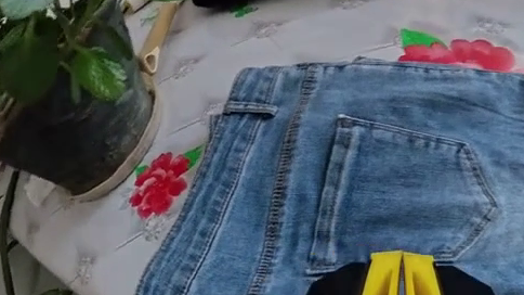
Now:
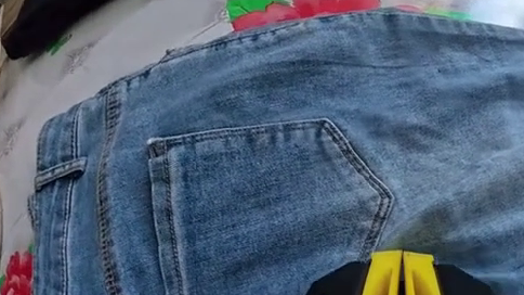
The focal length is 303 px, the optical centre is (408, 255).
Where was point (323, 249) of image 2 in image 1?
[441, 228]
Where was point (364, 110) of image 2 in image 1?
[492, 144]
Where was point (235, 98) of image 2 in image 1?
[407, 108]
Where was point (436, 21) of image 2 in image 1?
out of view
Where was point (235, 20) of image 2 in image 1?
[406, 47]
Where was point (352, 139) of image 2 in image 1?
[480, 161]
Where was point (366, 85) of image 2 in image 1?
[497, 127]
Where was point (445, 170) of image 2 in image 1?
out of view
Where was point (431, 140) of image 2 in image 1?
out of view
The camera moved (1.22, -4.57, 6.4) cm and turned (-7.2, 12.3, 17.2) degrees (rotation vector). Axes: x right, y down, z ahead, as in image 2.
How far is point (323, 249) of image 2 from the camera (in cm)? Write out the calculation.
In image 1: (441, 228)
Lens distortion: small
Corrected for the turn = (441, 228) rotated by (7.2, -12.3, -17.2) degrees = (361, 190)
Parallax in y = 190 − 249 = -59 px
Pixels from centre = 190 − 255 = -65 px
Depth = (focal length × move down − pixels from centre × move ahead) / parallax = (303 × (-4.57) − (-65) × 6.4) / (-59) = (-1384.71 − (-416)) / (-59) = -968.71 / (-59) = 16.4 cm
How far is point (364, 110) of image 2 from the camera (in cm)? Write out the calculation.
In image 1: (492, 144)
Lens distortion: too large to triangulate
Depth by eye ≈ 18.2 cm
